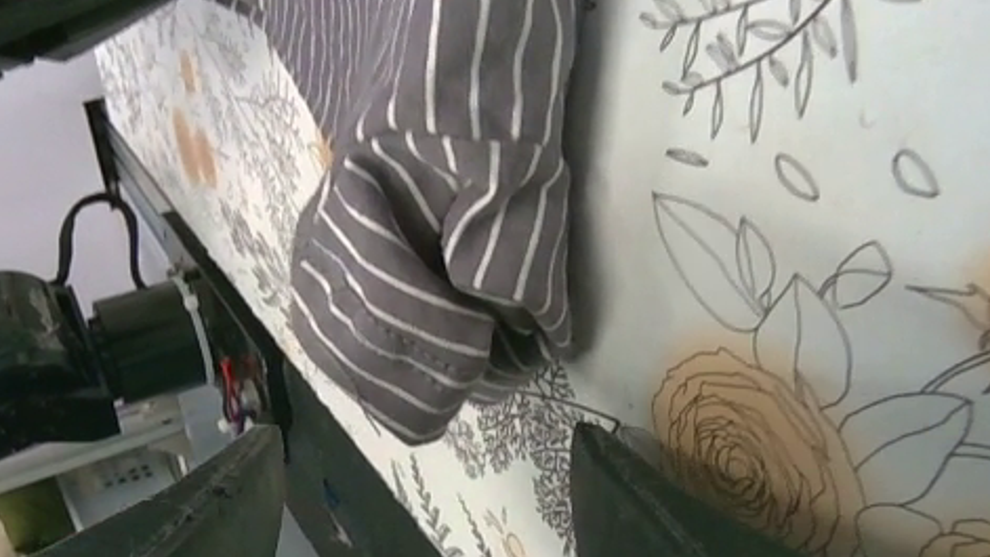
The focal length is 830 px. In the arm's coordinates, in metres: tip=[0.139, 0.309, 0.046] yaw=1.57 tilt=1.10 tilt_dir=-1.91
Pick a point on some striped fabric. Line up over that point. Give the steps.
Striped fabric: pixel (406, 57)
Spot straight below the gripper: (434, 442)
Offset right in the image ≈ -0.009 m
Offset up in the image ≈ 0.066 m
Image right, in the arm's axes = (cos(yaw), sin(yaw)) = (cos(1.57), sin(1.57)) = (0.001, 1.000)
Image up, in the arm's axes = (-sin(yaw), cos(yaw)) = (-1.000, 0.001)
Move = offset right × image right + offset up × image up = -0.009 × (0.001, 1.000) + 0.066 × (-1.000, 0.001) = (-0.066, -0.009) m
Goal = tip + move = (0.139, 0.309) + (-0.066, -0.009) = (0.073, 0.300) m
Length of the move = √((-0.066)² + (-0.009)²) = 0.067 m
Lined up before moving (within 0.02 m)? 0.067 ≥ 0.02, so no
